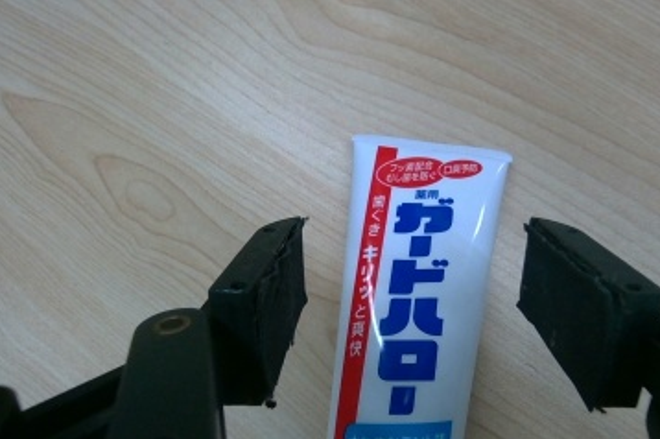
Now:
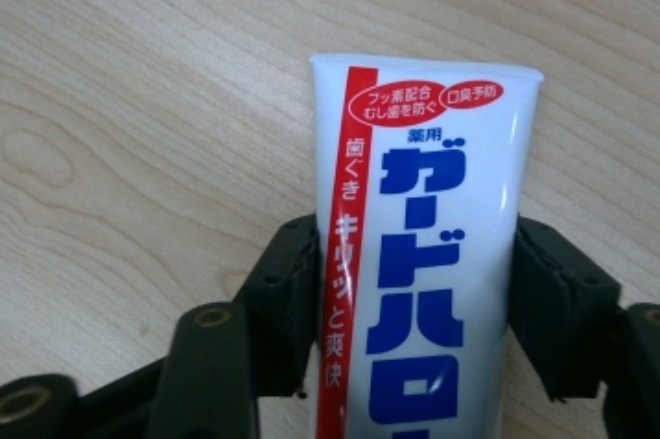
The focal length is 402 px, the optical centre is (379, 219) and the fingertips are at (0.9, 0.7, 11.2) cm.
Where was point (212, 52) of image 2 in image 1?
[275, 130]
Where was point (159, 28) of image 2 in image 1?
[239, 113]
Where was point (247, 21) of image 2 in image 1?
[300, 109]
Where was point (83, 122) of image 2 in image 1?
[182, 176]
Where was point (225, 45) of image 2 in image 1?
[284, 125]
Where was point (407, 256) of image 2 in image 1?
[409, 274]
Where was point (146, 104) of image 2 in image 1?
[226, 164]
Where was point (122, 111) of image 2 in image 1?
[210, 169]
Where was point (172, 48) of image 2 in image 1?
[247, 127]
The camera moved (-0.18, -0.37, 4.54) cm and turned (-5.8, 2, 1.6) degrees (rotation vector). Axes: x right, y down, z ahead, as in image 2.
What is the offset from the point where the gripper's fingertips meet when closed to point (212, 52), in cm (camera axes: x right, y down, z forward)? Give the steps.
Same point in image 1: (275, 130)
Lens distortion: small
Corrected for the turn = (275, 130) rotated by (5.8, -2, -1.6) degrees = (254, 88)
Disparity in x = 254 - 212 = 42 px
Pixels from centre = 254 - 379 = -125 px
Depth = (focal length * move right - pixels from centre * move ahead) / disparity = (402 * (-0.18) - (-125) * 4.54) / 42 = (-72.36 - (-567.5)) / 42 = 495.14 / 42 = 11.8 cm
Right of the camera = (x - centre x) * depth / focal length = (212 - 379) * 11.8 / 402 = -4.9 cm
Down from the camera = (y - centre y) * depth / focal length = (52 - 219) * 11.8 / 402 = -4.9 cm
From the fingertips = (right, down, depth) - fingertips = (-4.9, -4.9, 11.8) - (0.9, 0.7, 11.2) = (-5.8, -5.6, 0.6) cm
Would closing now pinch that exact spot? no
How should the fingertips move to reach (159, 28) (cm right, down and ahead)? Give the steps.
Same point in image 1: (239, 113)
Lens distortion: small
Corrected for the turn = (239, 113) rotated by (5.8, -2, -1.6) degrees = (215, 71)
Disparity in x = 215 - 159 = 56 px
Pixels from centre = 215 - 379 = -164 px
Depth = (focal length * move right - pixels from centre * move ahead) / disparity = (402 * (-0.18) - (-164) * 4.54) / 56 = (-72.36 - (-744.56)) / 56 = 672.2 / 56 = 12.0 cm
Right of the camera = (x - centre x) * depth / focal length = (159 - 379) * 12.0 / 402 = -6.6 cm
Down from the camera = (y - centre y) * depth / focal length = (28 - 219) * 12.0 / 402 = -5.7 cm
From the fingertips = (right, down, depth) - fingertips = (-6.6, -5.7, 12.0) - (0.9, 0.7, 11.2) = (-7.5, -6.4, 0.8) cm
Would closing now pinch that exact spot? no
